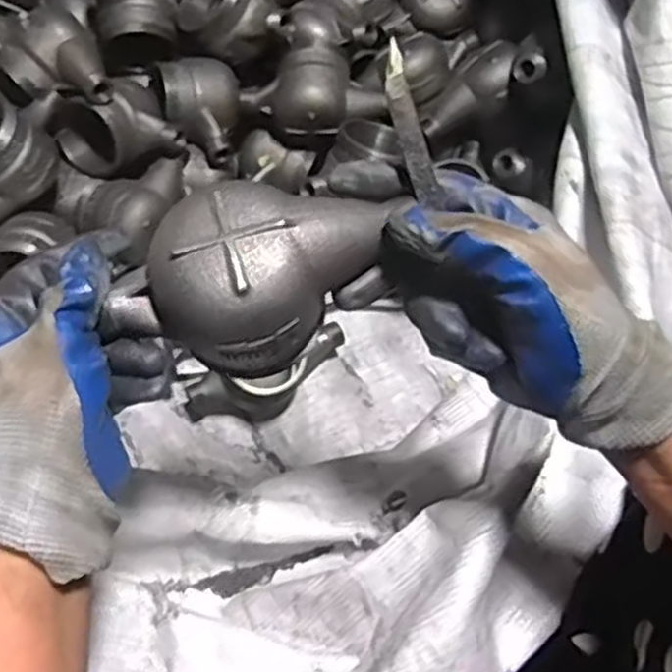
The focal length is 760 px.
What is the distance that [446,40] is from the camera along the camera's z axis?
0.794 meters

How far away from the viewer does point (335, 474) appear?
60.9cm

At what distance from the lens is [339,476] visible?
60.4 cm

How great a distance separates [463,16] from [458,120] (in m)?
0.124

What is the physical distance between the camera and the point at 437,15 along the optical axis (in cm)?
79.1

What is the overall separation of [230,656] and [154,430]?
321 millimetres

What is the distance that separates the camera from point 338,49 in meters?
0.752

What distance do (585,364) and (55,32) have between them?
0.573 meters

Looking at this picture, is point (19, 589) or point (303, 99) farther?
point (303, 99)

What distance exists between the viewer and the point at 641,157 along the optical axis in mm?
570

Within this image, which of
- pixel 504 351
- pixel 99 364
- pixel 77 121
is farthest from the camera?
pixel 77 121

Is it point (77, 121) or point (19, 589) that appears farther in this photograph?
point (77, 121)

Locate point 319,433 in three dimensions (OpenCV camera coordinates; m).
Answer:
(-0.017, 0.096, 0.760)

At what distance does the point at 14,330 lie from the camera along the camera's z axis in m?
0.322

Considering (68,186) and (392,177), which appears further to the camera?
(68,186)

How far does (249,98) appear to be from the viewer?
0.751 metres

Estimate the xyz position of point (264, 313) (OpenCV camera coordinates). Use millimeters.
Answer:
(-31, -10, 326)

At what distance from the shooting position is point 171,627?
1.520ft

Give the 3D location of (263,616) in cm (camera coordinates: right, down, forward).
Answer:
(-5.0, 19.1, 53.3)

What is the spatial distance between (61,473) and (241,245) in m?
0.117

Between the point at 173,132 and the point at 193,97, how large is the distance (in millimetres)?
42

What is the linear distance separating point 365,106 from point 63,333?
0.498 meters

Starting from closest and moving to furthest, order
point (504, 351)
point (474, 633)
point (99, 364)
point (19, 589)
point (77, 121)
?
point (19, 589) → point (99, 364) → point (504, 351) → point (474, 633) → point (77, 121)
